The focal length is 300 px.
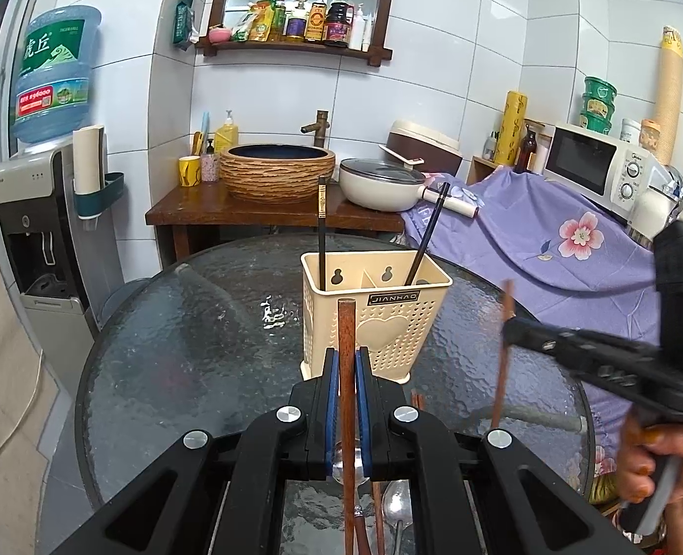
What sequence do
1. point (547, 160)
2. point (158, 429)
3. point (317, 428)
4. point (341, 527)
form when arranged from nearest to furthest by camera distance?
point (317, 428)
point (341, 527)
point (158, 429)
point (547, 160)

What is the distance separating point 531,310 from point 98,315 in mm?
1301

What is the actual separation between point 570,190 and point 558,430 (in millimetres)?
890

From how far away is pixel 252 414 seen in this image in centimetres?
30.4

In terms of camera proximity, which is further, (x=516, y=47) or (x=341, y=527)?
(x=516, y=47)

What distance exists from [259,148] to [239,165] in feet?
0.95

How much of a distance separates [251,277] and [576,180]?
43.01 inches

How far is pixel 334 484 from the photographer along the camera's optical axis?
24.7 centimetres

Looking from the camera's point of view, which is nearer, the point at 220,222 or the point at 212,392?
the point at 212,392

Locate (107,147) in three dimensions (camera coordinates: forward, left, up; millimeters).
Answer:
(664, 731, 403)

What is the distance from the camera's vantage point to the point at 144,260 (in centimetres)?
88.6

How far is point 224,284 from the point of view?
1.668ft

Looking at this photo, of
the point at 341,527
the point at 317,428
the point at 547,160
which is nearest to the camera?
the point at 317,428

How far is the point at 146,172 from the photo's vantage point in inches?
29.30

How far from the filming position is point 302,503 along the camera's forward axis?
0.23 meters

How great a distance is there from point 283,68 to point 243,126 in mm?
288

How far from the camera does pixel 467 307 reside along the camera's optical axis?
21.36 inches

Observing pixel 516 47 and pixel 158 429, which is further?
pixel 516 47

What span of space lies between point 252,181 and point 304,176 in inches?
5.93

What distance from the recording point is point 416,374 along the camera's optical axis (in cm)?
38.9

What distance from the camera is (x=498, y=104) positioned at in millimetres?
1154

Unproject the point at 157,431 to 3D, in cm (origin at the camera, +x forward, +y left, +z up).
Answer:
(25.6, 20.3, -16.8)

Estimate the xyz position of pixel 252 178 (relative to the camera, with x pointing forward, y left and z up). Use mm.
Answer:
(805, 255, 283)
